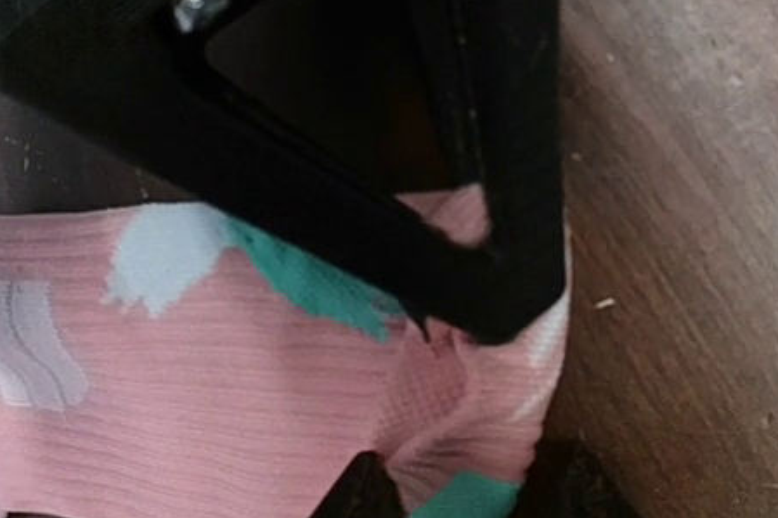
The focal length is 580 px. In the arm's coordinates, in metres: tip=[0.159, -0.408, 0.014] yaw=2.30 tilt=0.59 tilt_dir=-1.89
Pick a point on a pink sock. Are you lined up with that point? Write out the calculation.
Pink sock: pixel (110, 369)
Spot straight below the gripper: (475, 480)
Offset right in the picture: about -0.092 m
Offset up in the picture: about 0.008 m
Picture right, in the arm's axes = (cos(yaw), sin(yaw)) = (cos(2.30), sin(2.30)) = (-0.666, 0.746)
Picture up, in the arm's axes = (-sin(yaw), cos(yaw)) = (-0.746, -0.666)
Move = offset right * picture right + offset up * picture up = -0.092 * (-0.666, 0.746) + 0.008 * (-0.746, -0.666) = (0.055, -0.074) m
Target = tip + move = (0.159, -0.408) + (0.055, -0.074) = (0.214, -0.482) m
Length of the move = sqrt(0.055^2 + (-0.074)^2) = 0.092 m
Lined up (within 0.02 m)? 0.092 >= 0.02, so no
